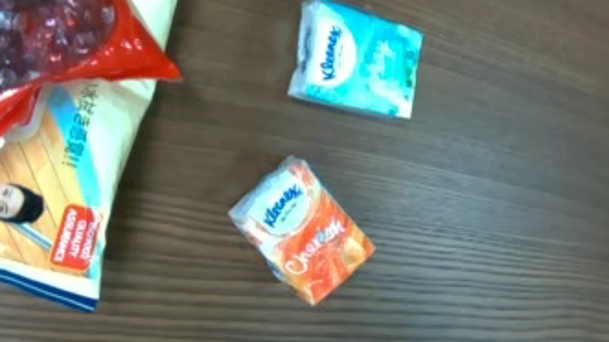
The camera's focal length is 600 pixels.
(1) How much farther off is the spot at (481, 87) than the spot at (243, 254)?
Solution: 5.8 centimeters
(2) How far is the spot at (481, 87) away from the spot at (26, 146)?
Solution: 28.4 centimeters
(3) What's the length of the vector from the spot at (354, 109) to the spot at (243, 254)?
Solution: 11.1 centimeters
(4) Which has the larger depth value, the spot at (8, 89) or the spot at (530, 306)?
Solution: the spot at (530, 306)
